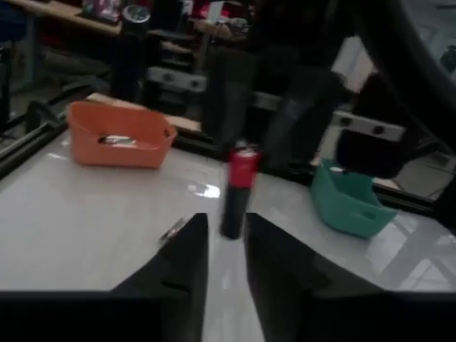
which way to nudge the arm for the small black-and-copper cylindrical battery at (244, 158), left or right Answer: From what I can see, right.
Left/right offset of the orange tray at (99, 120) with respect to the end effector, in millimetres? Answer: About 166 mm left, I think.
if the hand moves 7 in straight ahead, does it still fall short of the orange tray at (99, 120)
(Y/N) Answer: Y
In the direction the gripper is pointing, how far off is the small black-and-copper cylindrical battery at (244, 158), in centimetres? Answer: That'd be 4.0 cm.
